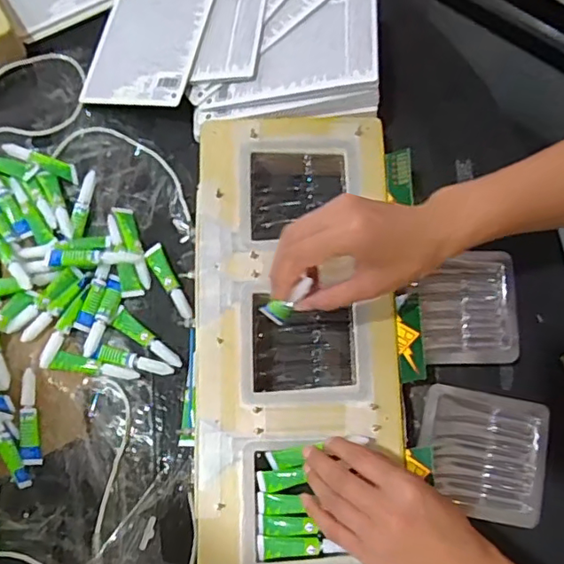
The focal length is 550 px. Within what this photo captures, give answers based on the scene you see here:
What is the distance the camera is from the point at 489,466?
1.463 ft

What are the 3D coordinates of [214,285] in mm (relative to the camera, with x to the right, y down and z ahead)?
(-58, 6, 487)

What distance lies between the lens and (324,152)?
53.4 centimetres

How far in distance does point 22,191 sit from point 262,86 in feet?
0.81

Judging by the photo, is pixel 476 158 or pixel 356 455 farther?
pixel 476 158

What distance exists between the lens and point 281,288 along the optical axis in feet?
1.33

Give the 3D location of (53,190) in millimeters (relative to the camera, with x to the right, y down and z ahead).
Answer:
(-216, -83, 552)

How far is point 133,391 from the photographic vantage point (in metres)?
0.49

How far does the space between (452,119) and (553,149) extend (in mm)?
181

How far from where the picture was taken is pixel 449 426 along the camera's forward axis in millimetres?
457

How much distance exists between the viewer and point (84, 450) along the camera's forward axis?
18.67 inches

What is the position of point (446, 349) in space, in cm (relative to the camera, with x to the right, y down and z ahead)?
(14.6, 6.1, 48.0)

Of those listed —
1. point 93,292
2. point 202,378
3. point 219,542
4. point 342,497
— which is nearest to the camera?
point 342,497

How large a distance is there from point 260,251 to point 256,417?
5.75 inches

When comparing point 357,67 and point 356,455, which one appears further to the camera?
point 357,67

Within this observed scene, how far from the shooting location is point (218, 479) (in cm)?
42.8

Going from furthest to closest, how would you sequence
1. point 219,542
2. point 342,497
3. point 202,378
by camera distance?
point 202,378
point 219,542
point 342,497

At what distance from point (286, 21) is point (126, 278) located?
0.940 feet

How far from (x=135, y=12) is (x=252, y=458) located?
1.536ft

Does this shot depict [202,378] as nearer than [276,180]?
Yes

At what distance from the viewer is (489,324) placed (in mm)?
489

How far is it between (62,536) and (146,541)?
0.235ft

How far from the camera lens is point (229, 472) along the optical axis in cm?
42.9
